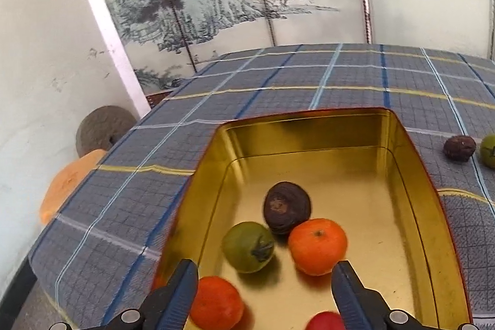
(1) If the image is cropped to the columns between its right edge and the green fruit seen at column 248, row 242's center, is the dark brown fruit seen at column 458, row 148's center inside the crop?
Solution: yes
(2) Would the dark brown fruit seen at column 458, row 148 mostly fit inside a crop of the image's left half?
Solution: no
